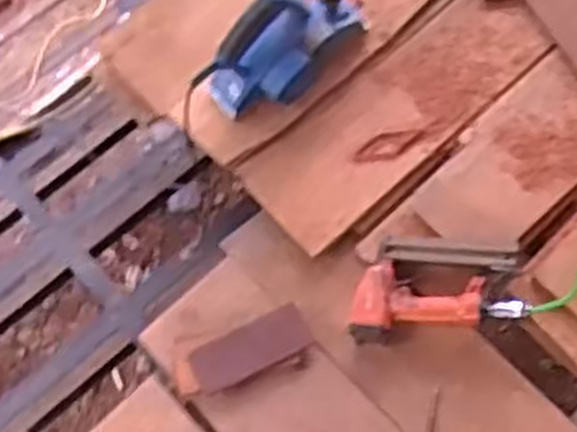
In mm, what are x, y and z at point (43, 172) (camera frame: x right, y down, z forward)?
(-531, -88, 2102)

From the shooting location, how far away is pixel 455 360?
1.289m

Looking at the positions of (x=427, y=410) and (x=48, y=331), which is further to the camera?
(x=48, y=331)

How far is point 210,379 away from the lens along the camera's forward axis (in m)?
1.336

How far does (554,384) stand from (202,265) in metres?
0.647

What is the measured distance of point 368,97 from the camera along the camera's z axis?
4.898ft

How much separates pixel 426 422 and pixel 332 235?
323mm

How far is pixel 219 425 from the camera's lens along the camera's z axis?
131.7 cm

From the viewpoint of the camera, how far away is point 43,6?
2606 millimetres

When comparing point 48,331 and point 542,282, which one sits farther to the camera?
point 48,331

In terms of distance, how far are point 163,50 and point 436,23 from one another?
45.0 centimetres

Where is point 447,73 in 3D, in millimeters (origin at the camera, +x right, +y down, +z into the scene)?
(258, -227, 1485)

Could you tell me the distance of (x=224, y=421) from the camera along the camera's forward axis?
4.326ft

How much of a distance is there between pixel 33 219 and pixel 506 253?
1.258 metres

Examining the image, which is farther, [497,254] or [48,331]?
[48,331]

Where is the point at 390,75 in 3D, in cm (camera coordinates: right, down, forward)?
(16.8, -22.6, 150.7)

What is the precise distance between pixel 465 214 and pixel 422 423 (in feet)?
1.061

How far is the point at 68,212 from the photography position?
2304 mm

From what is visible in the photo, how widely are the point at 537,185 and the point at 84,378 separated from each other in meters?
0.864

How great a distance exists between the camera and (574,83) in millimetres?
1440

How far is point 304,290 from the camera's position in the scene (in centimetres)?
139.6
